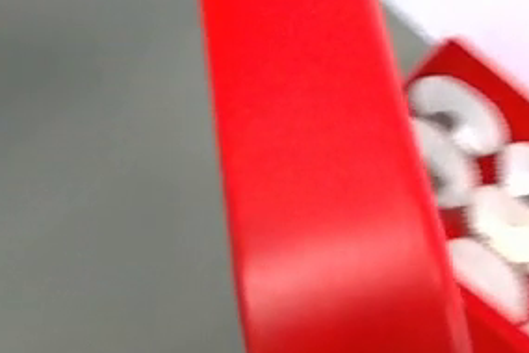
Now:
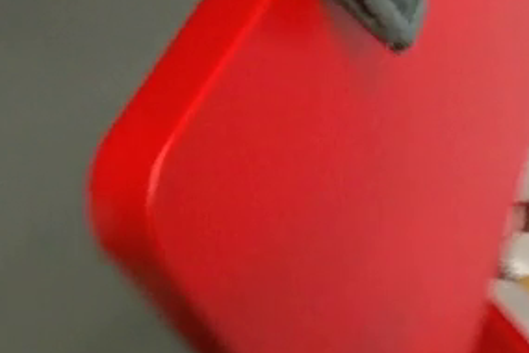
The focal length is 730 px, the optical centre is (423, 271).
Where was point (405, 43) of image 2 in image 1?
moved
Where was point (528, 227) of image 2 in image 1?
out of view
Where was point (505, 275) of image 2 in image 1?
out of view
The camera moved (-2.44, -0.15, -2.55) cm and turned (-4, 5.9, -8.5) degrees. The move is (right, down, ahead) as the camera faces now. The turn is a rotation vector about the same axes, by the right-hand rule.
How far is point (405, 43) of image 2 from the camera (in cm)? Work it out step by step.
Same point in image 1: it moved, so can't triangulate
Depth ~ 14.2 cm
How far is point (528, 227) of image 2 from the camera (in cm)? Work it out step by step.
Same point in image 1: out of view, so can't triangulate
Depth ~ 58.8 cm
